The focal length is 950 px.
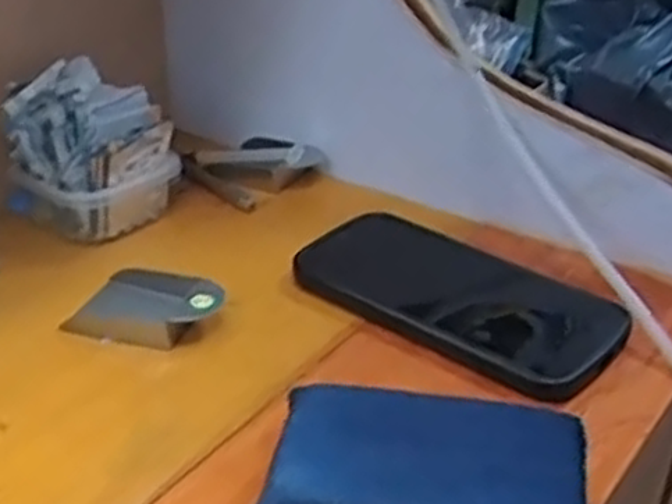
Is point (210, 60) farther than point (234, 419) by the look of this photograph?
Yes

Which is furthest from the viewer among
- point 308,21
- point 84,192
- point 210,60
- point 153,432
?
point 210,60

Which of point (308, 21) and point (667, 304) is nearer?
point (667, 304)

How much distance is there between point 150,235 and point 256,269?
0.072 meters

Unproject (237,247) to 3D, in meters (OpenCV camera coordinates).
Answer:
(-0.055, -0.003, 0.531)

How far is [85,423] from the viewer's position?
40.2 centimetres

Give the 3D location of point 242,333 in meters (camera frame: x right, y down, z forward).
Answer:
(-0.046, 0.040, 0.463)

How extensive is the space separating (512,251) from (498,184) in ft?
0.125

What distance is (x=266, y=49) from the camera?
0.608 metres

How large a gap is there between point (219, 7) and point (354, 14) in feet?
0.359

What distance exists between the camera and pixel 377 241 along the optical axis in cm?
54.9

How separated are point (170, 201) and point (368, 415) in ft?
0.845

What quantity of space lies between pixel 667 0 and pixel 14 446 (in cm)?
58.6

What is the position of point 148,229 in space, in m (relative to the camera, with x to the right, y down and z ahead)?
(-0.109, -0.013, 0.547)

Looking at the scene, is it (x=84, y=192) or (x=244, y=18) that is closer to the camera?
(x=84, y=192)

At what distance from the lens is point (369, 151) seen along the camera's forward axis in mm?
594

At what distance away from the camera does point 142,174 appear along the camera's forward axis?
531mm

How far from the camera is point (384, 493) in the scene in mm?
327

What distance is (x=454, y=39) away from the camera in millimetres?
535

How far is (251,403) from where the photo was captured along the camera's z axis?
41.1cm

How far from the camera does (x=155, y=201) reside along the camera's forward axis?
0.551 m

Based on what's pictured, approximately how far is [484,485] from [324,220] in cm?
26.9

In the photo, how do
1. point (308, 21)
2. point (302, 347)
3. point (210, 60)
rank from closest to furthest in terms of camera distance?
point (302, 347), point (308, 21), point (210, 60)
